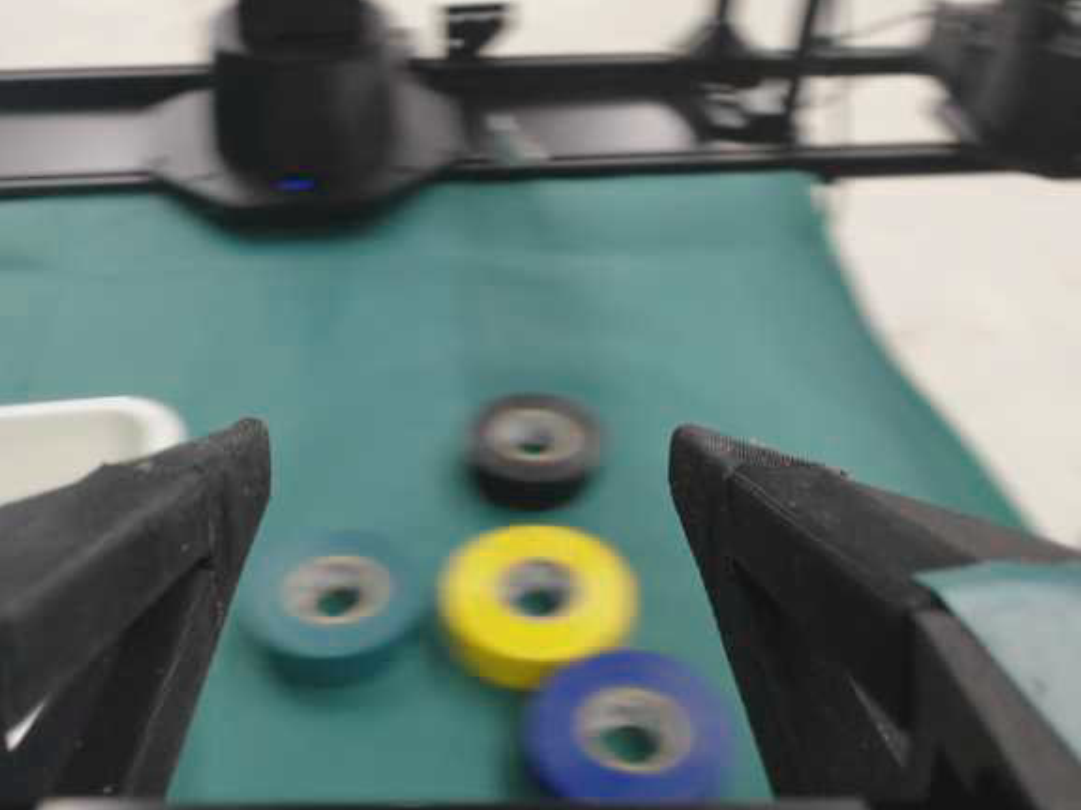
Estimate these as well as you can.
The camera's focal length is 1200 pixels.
**Question:** Tell me the width of the yellow roll in the real world. Answer in cm.
**Answer:** 8.1 centimeters

**Question:** Which of the two, the blue tape near <564, 763> or the yellow roll, is further from the camera?
**Answer:** That would be the yellow roll.

**Question:** Not the pixel distance, the real one: how far is the blue tape near <564, 763> from the yellow roll near <536, 598> (cm)?
**Answer:** They're about 9.6 centimeters apart.

